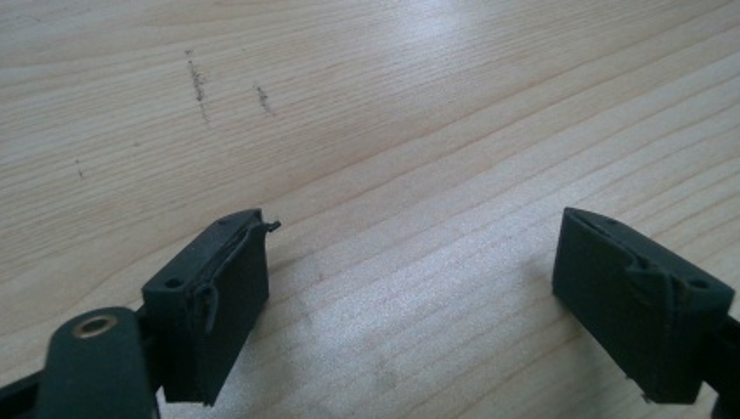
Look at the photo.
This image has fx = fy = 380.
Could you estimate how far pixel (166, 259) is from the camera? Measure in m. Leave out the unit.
0.106
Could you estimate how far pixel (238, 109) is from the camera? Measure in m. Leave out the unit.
0.133
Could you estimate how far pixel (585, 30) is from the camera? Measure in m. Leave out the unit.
0.151
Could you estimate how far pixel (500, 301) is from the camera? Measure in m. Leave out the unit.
0.100
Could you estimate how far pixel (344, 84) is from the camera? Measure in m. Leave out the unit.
0.138
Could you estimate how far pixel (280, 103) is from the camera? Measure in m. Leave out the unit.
0.134
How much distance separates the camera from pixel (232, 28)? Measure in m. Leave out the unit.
0.153
